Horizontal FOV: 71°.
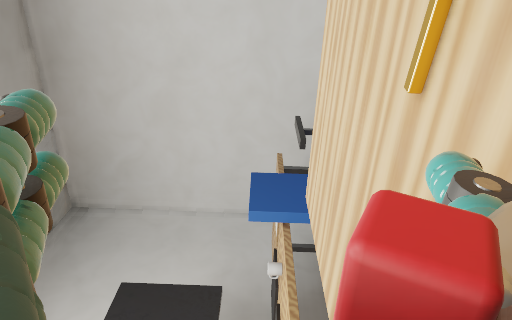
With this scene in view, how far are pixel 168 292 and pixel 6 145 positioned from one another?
7.829 ft

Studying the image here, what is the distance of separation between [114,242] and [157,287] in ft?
4.734

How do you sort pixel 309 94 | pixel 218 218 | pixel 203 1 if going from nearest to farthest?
pixel 203 1 < pixel 309 94 < pixel 218 218

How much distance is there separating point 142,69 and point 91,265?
185.1cm

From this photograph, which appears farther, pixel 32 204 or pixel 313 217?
pixel 313 217

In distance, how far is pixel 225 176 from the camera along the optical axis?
12.527ft

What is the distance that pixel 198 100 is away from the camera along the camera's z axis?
3.445 m

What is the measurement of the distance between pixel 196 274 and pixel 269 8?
7.901ft

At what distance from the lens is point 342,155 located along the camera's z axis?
1.964ft

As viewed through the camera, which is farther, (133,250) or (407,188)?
(133,250)

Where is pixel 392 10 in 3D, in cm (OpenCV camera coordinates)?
(15.0, -16.4, 39.2)

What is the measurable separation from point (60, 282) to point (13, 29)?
7.109ft

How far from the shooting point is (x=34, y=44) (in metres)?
3.238

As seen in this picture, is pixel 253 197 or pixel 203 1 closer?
pixel 253 197

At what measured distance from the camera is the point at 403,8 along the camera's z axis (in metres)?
0.361

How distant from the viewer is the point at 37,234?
0.317 feet

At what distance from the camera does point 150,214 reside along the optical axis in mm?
3953

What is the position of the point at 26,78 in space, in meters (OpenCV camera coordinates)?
(-2.040, -0.725, 3.175)

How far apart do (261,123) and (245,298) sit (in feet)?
5.323

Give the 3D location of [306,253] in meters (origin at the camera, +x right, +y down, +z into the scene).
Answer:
(0.490, 0.907, 3.464)

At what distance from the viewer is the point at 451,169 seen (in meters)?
0.118

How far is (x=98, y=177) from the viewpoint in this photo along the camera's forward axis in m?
3.855

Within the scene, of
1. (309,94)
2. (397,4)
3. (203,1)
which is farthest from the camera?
(309,94)
